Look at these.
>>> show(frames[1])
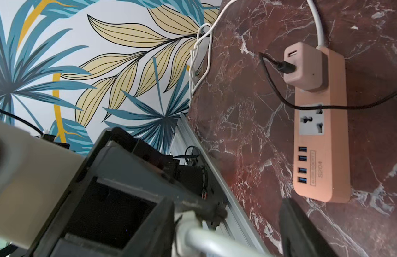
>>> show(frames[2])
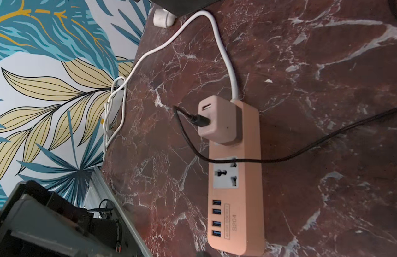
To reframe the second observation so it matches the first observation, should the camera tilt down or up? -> down
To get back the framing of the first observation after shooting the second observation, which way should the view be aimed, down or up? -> down
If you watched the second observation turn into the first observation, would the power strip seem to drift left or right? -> right
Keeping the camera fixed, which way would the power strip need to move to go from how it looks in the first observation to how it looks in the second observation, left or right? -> left
